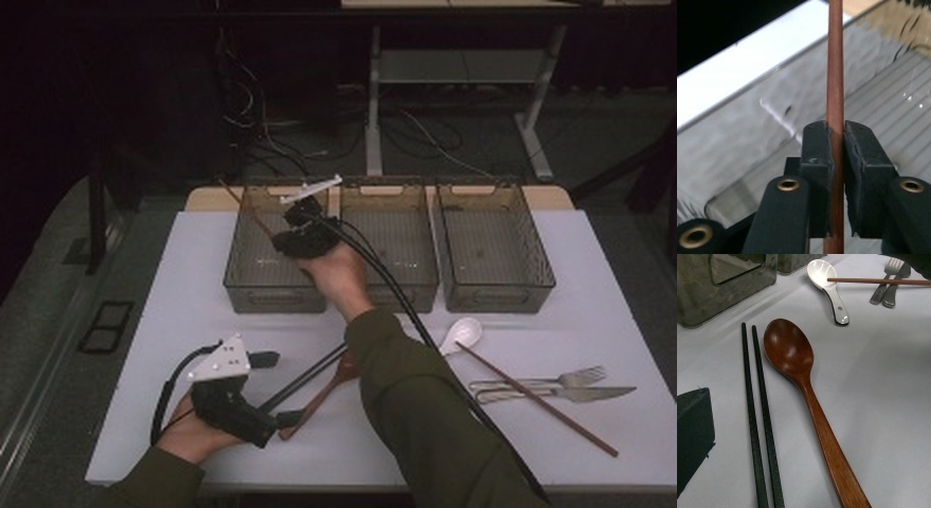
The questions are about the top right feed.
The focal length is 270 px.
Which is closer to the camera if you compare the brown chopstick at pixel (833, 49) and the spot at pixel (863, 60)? the brown chopstick at pixel (833, 49)
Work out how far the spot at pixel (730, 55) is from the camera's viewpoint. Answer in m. ~0.301 m
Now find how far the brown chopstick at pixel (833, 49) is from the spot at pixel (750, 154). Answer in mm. ~109 mm
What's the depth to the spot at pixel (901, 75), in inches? ~9.8 in
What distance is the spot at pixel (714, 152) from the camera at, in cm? ~17.8 cm
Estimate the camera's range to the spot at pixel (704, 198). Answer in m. ~0.200 m
